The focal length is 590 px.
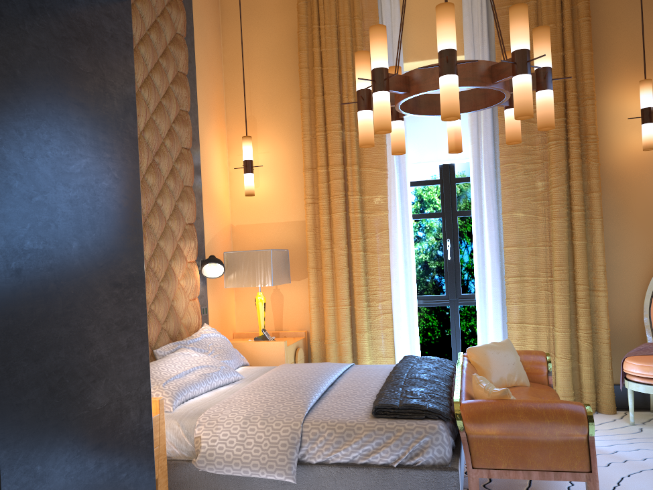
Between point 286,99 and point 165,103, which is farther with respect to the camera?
point 286,99

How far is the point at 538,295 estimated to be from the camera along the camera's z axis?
190 inches

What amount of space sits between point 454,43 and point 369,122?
28.0 inches

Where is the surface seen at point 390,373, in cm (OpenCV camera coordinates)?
(40, 80, 368)

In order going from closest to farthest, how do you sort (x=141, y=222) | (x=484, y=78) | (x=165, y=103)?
(x=141, y=222), (x=484, y=78), (x=165, y=103)

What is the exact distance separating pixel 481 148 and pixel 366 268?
4.56 feet

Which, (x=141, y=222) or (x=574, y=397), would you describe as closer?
(x=141, y=222)

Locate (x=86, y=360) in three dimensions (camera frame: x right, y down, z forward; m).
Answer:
(-0.59, 0.28, 1.44)

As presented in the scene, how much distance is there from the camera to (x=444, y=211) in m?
5.36

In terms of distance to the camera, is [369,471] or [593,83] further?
[593,83]

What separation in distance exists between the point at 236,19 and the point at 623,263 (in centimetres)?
402

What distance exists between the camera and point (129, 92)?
171 cm

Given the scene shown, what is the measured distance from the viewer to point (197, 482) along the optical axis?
2.97 metres

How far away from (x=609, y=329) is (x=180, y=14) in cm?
411

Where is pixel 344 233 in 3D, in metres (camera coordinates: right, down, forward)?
(0.15, -0.10, 5.13)

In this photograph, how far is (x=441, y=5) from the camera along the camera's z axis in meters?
2.78

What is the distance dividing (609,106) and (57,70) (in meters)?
4.56

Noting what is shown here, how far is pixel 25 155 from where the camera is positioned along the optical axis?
129cm

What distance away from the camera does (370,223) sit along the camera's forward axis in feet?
16.8

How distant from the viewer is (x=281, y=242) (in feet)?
18.0

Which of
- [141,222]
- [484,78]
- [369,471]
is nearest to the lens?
[141,222]

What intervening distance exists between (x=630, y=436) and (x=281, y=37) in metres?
4.32

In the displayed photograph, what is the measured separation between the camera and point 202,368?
12.2 ft
